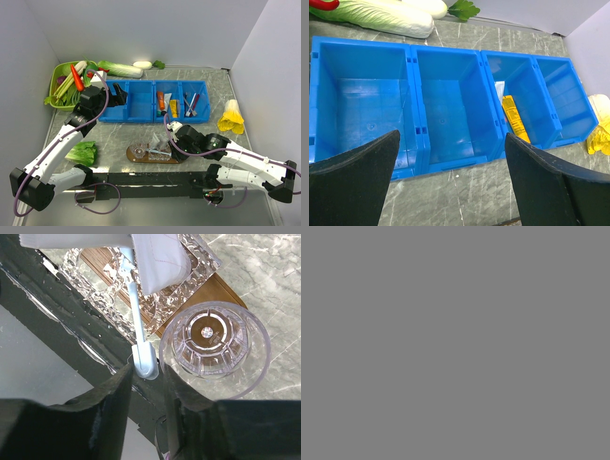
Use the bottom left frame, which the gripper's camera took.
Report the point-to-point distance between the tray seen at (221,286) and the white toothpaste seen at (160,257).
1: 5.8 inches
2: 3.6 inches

1

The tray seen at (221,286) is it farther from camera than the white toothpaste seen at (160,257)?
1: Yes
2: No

1

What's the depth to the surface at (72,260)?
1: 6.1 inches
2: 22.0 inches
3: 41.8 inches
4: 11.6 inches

1

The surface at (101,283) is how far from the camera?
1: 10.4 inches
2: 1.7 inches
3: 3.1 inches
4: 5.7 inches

1

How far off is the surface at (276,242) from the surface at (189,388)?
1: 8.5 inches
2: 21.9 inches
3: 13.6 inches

1

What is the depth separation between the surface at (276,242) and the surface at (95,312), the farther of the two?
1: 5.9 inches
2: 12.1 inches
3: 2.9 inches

3

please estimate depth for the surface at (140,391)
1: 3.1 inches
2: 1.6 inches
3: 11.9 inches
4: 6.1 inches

3

